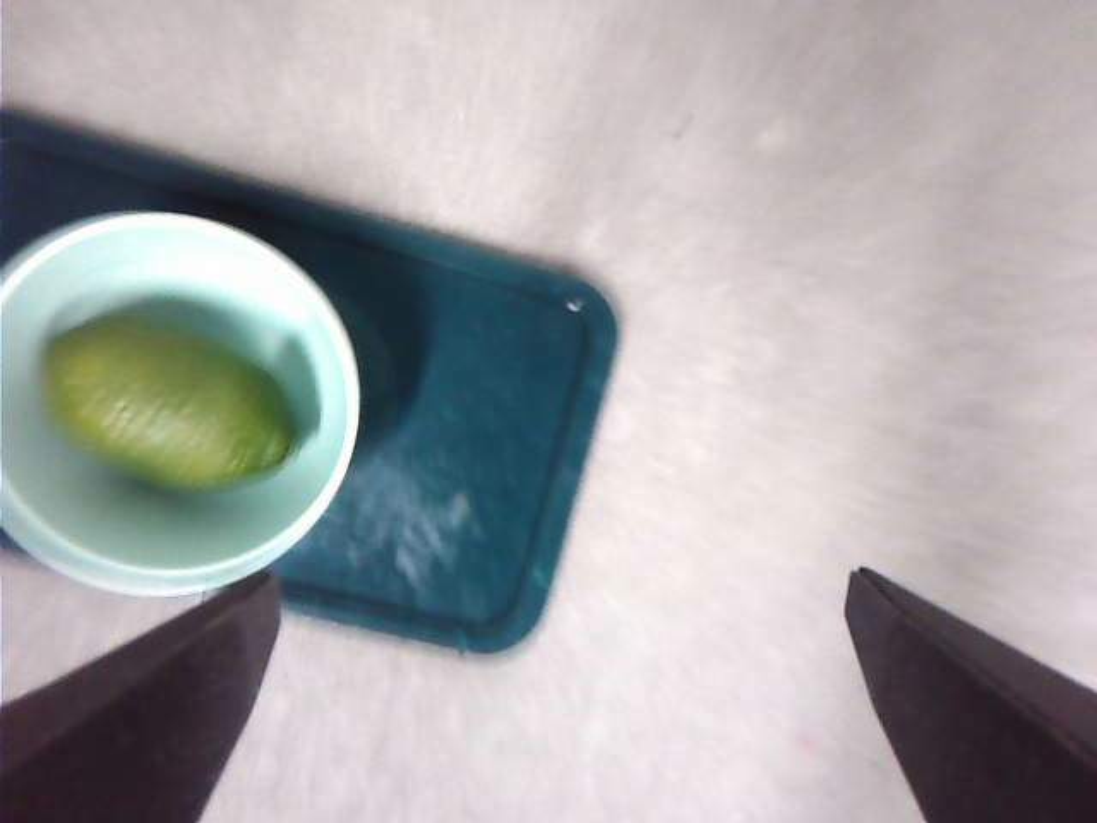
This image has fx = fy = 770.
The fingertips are 0.196 m off the tabletop.
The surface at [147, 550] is 0.040 m above the tabletop.
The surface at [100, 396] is 0.049 m above the tabletop.
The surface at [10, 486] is 0.045 m above the tabletop.
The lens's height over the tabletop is 0.315 m.
